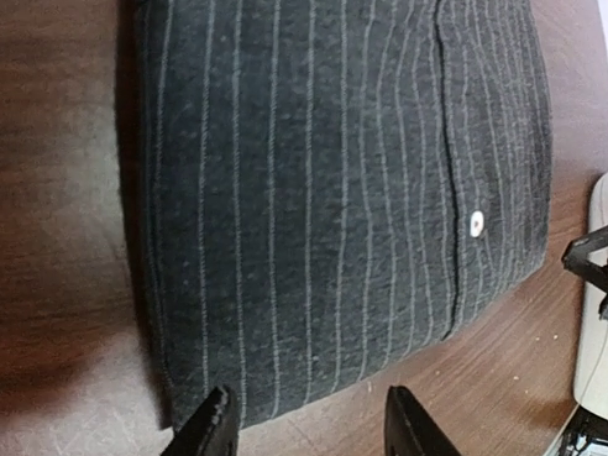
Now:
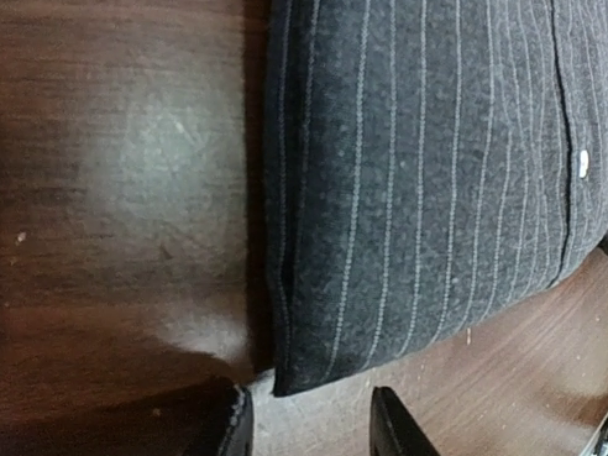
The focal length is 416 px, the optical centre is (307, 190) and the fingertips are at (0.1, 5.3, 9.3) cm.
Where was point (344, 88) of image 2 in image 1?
[185, 230]
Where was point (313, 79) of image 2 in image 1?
[161, 225]
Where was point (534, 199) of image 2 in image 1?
[406, 274]
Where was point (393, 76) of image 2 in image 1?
[236, 204]
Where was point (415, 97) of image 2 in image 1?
[262, 216]
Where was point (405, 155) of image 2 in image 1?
[254, 267]
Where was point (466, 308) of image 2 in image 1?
[334, 376]
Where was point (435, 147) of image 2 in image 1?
[287, 253]
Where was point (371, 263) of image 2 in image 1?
[226, 355]
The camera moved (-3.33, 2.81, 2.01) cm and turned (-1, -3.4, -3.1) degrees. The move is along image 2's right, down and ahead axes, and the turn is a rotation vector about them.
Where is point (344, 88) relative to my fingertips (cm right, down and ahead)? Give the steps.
Same point in image 1: (185, 230)
Lens distortion: small
With the camera's turn undone = (185, 230) rotated by (1, 3.4, 3.1) degrees = (210, 216)
Disparity in x = 210 − 344 = -134 px
Pixels from centre = 210 − 307 = -97 px
Depth = (focal length × move right − pixels from centre × move ahead) / disparity = (416 × (-3.33) − (-97) × 2.01) / (-134) = (-1385.28 − (-194.97)) / (-134) = -1190.31 / (-134) = 8.9 cm
Right of the camera = (x − centre x) × depth / focal length = (344 − 307) × 8.9 / 416 = 0.8 cm
Down from the camera = (y − centre y) × depth / focal length = (88 − 190) × 8.9 / 416 = -2.2 cm
Offset = (right, down, depth) − fingertips = (0.8, -2.2, 8.9) − (0.1, 5.3, 9.3) = (0.7, -7.5, -0.4) cm
Between the fingers? no
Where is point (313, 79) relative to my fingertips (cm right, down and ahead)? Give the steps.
Same point in image 1: (161, 225)
Lens distortion: small
With the camera's turn undone = (161, 225) rotated by (1, 3.4, 3.1) degrees = (187, 210)
Disparity in y = 210 − 79 = 131 px
Pixels from centre = 210 − 190 = 20 px
Depth = (focal length × move down − pixels from centre × move ahead) / disparity = (416 × 2.81 − 20 × 2.01) / 131 = (1168.96 − 40.2) / 131 = 1128.76 / 131 = 8.6 cm
Right of the camera = (x − centre x) × depth / focal length = (313 − 307) × 8.6 / 416 = 0.1 cm
Down from the camera = (y − centre y) × depth / focal length = (79 − 190) × 8.6 / 416 = -2.3 cm
Offset = (right, down, depth) − fingertips = (0.1, -2.3, 8.6) − (0.1, 5.3, 9.3) = (0.0, -7.6, -0.7) cm
Between the fingers? no
